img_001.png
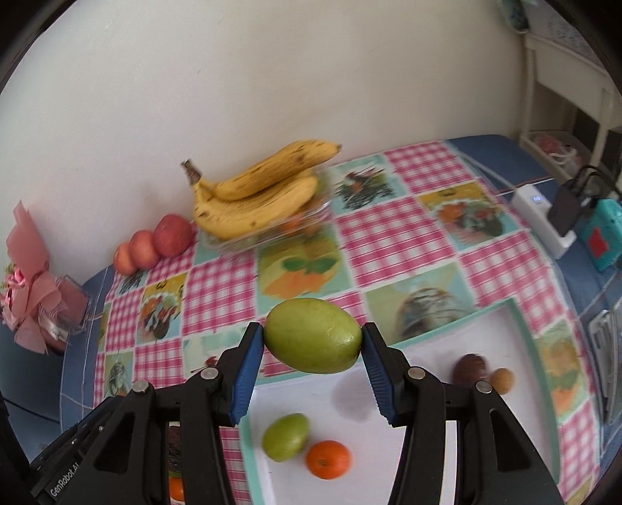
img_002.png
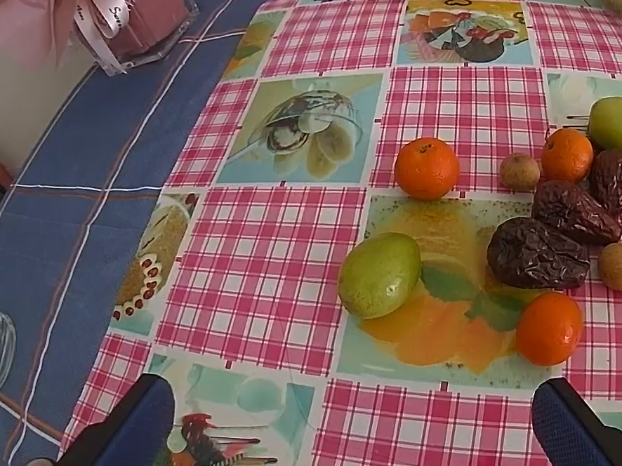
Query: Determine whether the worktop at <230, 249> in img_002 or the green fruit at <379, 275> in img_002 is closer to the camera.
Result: green fruit
